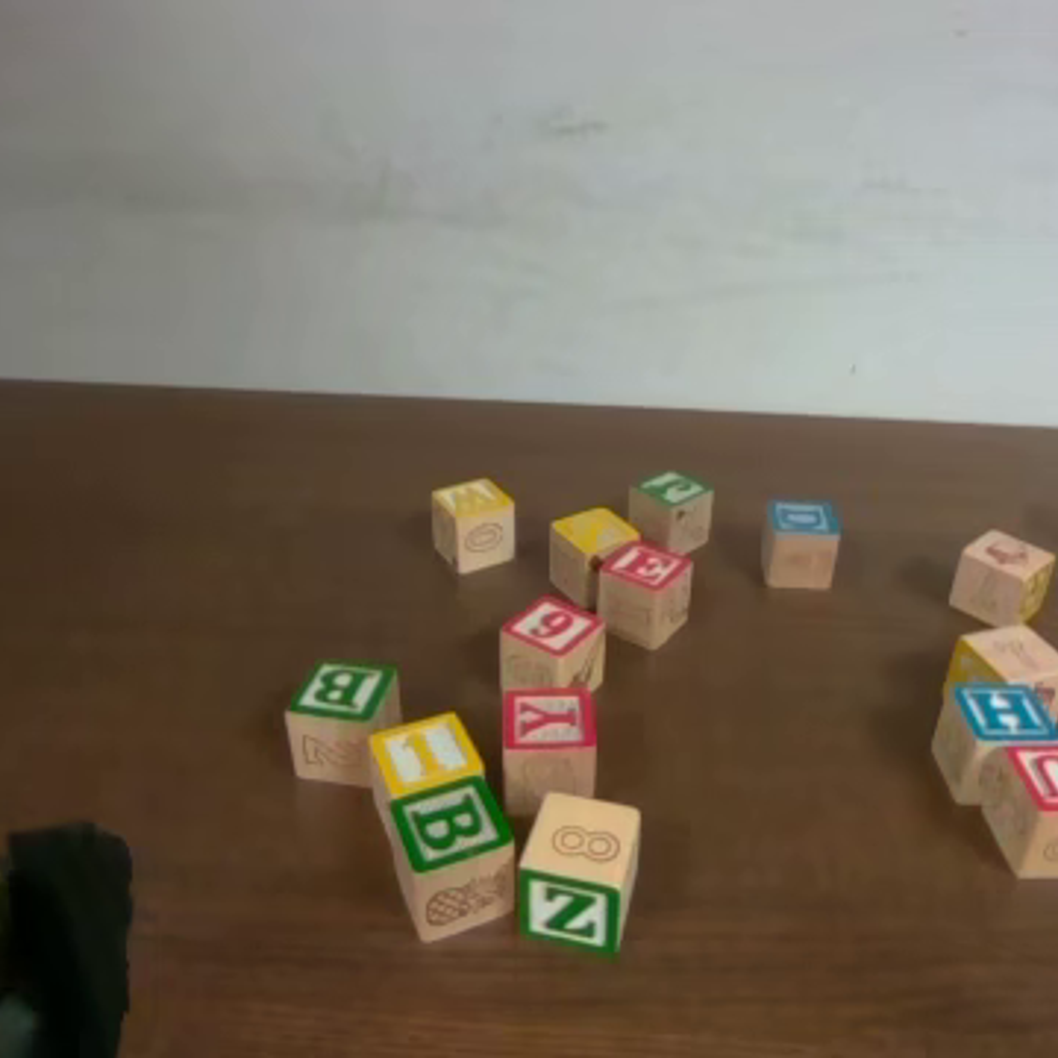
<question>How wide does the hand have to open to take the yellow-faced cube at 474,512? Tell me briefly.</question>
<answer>About 3.7 cm across.</answer>
